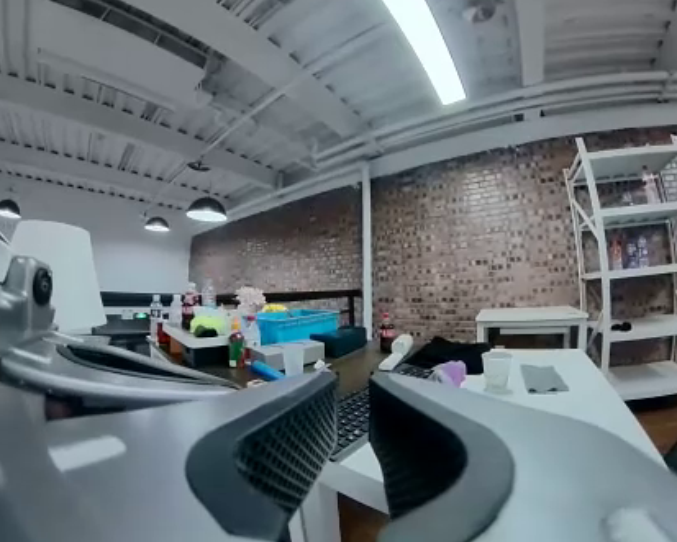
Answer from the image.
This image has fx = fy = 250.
please estimate depth for point [441, 277]
Reply in plain English.
I'd say 232 centimetres.
how far between point [407, 190] and point [441, 277]
Reply in plain English.
Close to 104 centimetres.
I'd like the distance from the camera to point [517, 49]. Reply in plain English.
123 centimetres.
Depth of point [407, 190] from the viewer? Reply in plain English.
Close to 259 centimetres.
Tell me the distance from the viewpoint to point [531, 223]. Reply in plain English.
184 centimetres, roughly.
Tell me how far into the scene point [230, 226] sits, measured from the camera. Reply in plain English.
Roughly 467 centimetres from the viewpoint.
distance camera point [512, 313]
Reply in plain English.
I'd estimate 170 centimetres.
